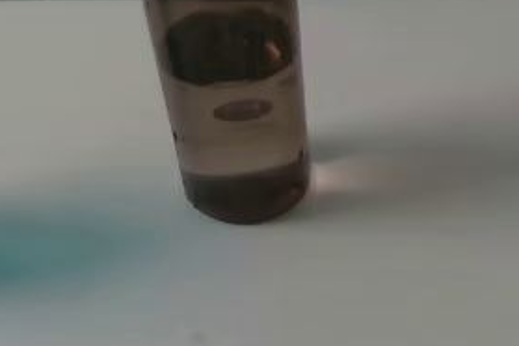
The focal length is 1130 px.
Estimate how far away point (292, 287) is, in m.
0.496
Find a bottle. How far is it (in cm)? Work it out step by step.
Location: (216, 62)
Edges: (157, 56), (300, 45)
Apparent span = √((300 − 157)² + (56 − 45)²) = 143 px
Actual span ≈ 6.0 cm
Distance = focal length × actual span / apparent span = 1130 × 6.0 / 143 = 47.4 cm
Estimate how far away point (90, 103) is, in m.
0.591
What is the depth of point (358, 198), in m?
0.535
